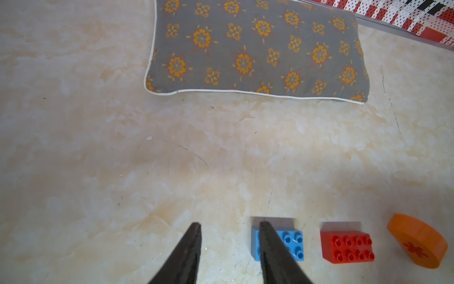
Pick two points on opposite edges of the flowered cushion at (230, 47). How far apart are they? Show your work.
Physical size ≈ 33.2 cm
Endpoints: (152, 44), (362, 53)
Apparent size = √((362 − 152)² + (53 − 44)²) = 210 px
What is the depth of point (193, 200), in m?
0.211
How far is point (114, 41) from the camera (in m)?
0.248
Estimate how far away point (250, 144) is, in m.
0.246
